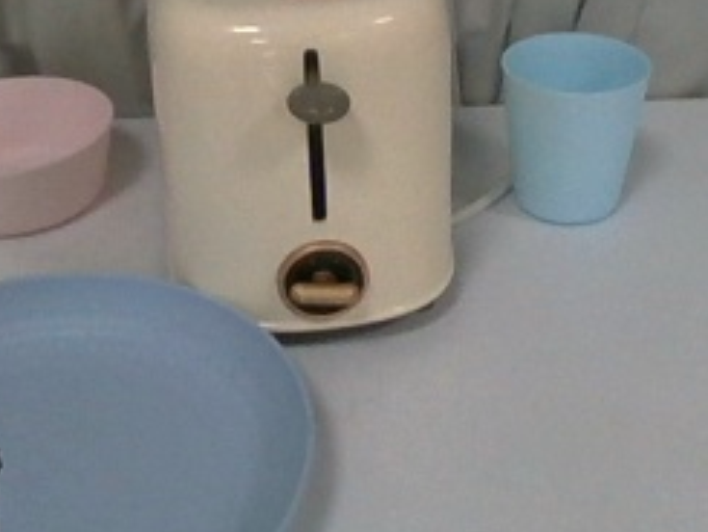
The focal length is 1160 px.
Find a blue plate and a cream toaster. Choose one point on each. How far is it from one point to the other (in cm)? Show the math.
Blue plate: at (143, 414), depth ≈ 49.1 cm
Cream toaster: at (304, 85), depth ≈ 45.8 cm
Offset in the image plane ≈ 15.4 cm
Depth offset = 49.1 − 45.8 = 3.3 cm
Distance = √(offset in the image plane² + depth offset²) = √(15.4² + 3.3²) = 15.7 cm
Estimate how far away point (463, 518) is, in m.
0.442
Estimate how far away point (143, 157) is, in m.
0.692
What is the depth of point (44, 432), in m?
0.483
